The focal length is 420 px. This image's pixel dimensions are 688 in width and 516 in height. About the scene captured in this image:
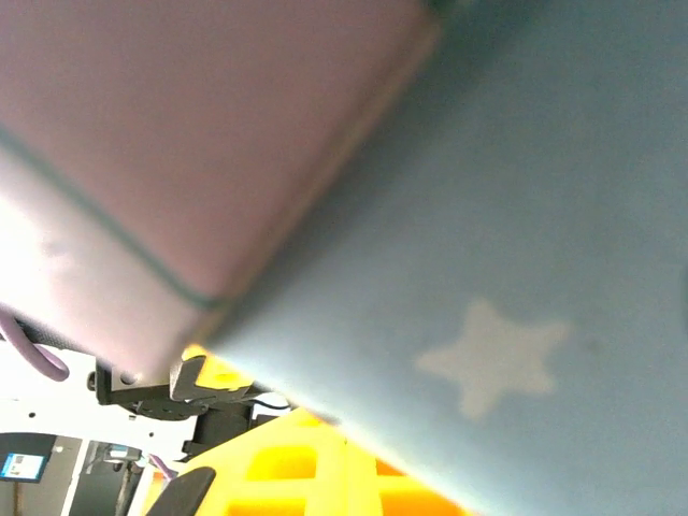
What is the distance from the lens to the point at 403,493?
0.059 metres

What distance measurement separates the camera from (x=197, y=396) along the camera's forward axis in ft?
0.440

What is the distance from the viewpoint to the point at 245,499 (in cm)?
5.9

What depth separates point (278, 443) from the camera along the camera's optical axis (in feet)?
0.235

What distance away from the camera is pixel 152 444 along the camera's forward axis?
0.442m

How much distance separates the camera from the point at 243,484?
6.1 cm

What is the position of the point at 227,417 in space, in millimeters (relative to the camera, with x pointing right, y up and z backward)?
(-130, -184, -490)

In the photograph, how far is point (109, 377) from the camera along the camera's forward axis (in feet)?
0.501

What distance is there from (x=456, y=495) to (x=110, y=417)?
44.9 centimetres

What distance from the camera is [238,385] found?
0.441 ft

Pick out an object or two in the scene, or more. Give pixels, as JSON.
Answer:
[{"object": "tin", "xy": [484, 215]}]

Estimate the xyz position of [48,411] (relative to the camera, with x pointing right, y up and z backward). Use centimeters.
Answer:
(-26.7, -14.0, -38.5)
